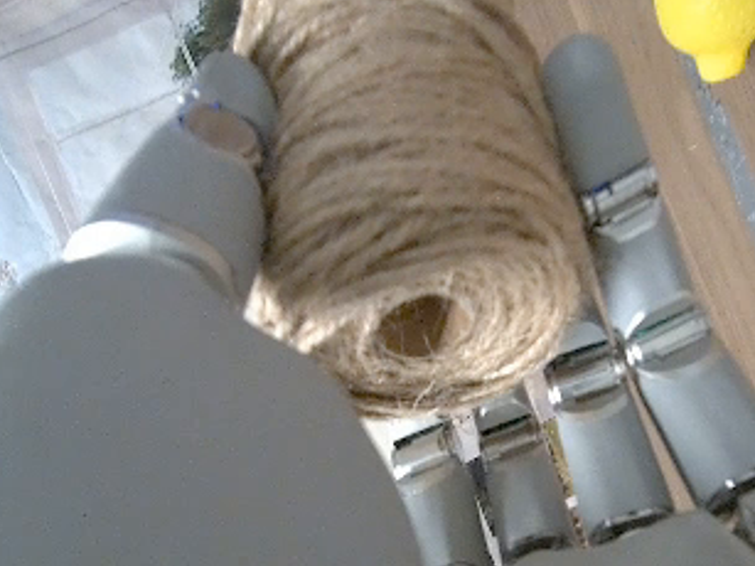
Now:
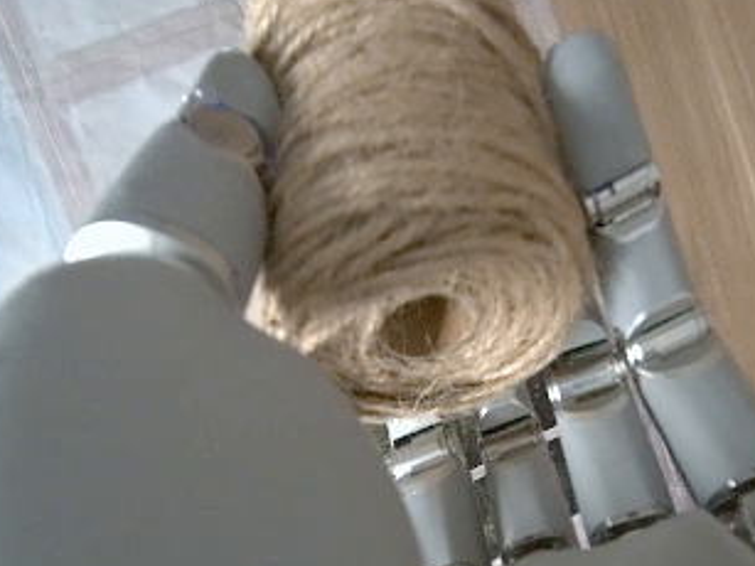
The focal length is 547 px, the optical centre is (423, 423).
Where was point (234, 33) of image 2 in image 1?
hidden
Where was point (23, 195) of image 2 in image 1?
hidden
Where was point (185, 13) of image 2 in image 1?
hidden
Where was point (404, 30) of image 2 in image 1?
moved
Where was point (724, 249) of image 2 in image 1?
hidden
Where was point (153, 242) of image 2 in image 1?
on the gripper
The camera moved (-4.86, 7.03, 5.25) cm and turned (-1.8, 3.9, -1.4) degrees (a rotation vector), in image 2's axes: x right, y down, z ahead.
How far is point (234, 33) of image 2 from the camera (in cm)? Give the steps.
Same point in image 1: hidden, so can't triangulate
Estimated depth ≈ 49.7 cm
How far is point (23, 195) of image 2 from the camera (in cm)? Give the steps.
Same point in image 1: hidden, so can't triangulate
Estimated depth ≈ 47.6 cm
